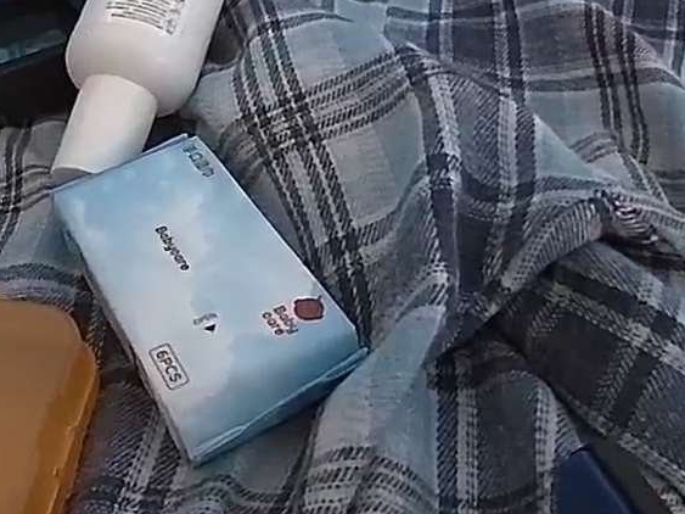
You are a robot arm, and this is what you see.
<question>Let's figure out how wide the blue wipes pack at (236, 335) is. [mm] Digits only.</question>
<answer>41</answer>
<question>Please tell me the depth of the white bottle at (141, 38) as seen from the camera. [mm] Digits only.</question>
<answer>200</answer>
<question>Report the point-to-point distance between the white bottle at (141, 38) and the blue wipes pack at (236, 335). [mm] Digits only.</question>
<answer>95</answer>
<question>i need the depth for the blue wipes pack at (236, 335)
[mm] Digits only.</question>
<answer>145</answer>
